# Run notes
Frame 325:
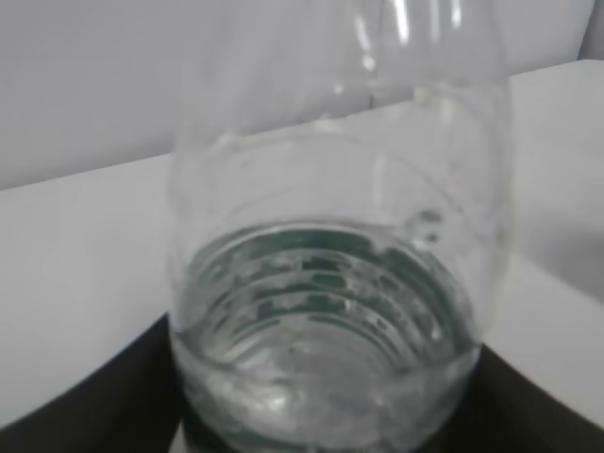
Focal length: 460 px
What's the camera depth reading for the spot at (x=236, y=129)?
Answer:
38.6 cm
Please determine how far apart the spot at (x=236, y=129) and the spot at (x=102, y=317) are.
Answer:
21.8 cm
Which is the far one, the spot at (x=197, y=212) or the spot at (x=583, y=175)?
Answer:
the spot at (x=583, y=175)
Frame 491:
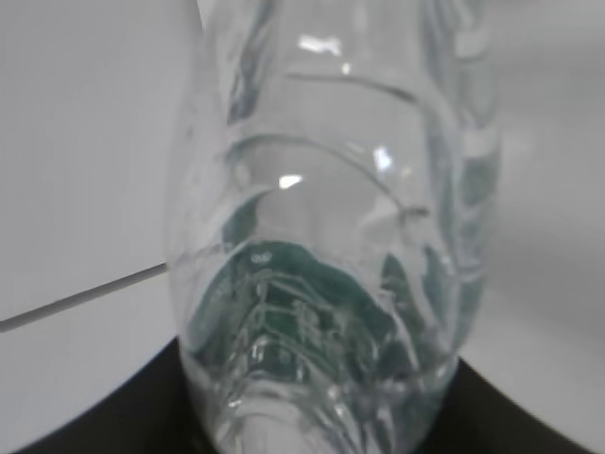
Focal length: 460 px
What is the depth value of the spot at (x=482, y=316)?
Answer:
26.3 cm
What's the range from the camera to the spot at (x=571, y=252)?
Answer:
21.5 cm
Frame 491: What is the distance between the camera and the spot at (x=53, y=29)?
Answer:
32.6 cm
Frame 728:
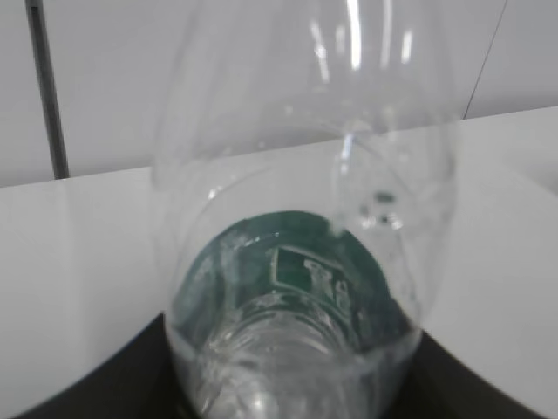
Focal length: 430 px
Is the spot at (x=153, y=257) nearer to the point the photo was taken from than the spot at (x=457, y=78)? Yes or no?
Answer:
yes
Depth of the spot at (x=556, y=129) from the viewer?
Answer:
46.9 cm
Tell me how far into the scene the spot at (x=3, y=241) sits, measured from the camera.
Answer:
21.8 cm
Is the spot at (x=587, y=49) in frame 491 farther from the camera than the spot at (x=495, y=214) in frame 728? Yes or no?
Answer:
no
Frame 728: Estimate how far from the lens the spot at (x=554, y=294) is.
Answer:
23.3 cm
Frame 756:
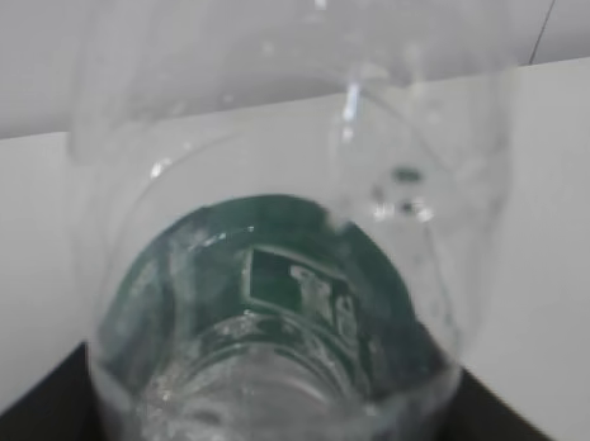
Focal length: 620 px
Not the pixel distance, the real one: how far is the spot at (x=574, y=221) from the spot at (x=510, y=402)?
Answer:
12.4 cm
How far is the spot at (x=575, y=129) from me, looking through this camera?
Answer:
37.8 cm
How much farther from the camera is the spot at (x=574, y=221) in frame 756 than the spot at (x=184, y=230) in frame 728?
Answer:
4.7 cm
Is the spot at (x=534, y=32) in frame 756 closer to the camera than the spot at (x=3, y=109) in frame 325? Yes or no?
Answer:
no
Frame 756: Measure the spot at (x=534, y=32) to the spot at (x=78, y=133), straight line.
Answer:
34.7 cm
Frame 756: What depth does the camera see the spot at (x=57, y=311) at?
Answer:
19.8 cm
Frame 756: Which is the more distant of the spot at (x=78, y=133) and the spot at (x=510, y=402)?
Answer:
the spot at (x=78, y=133)
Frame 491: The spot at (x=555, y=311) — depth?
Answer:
22.9 cm
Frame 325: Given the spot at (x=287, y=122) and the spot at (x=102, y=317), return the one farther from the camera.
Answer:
the spot at (x=287, y=122)
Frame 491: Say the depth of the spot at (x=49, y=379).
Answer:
32.9 cm
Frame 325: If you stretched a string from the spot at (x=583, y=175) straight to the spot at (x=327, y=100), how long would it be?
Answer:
21.8 cm
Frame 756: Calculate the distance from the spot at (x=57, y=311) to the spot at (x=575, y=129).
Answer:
31.1 cm
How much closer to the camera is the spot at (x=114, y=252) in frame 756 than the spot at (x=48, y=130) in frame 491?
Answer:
9.8 cm
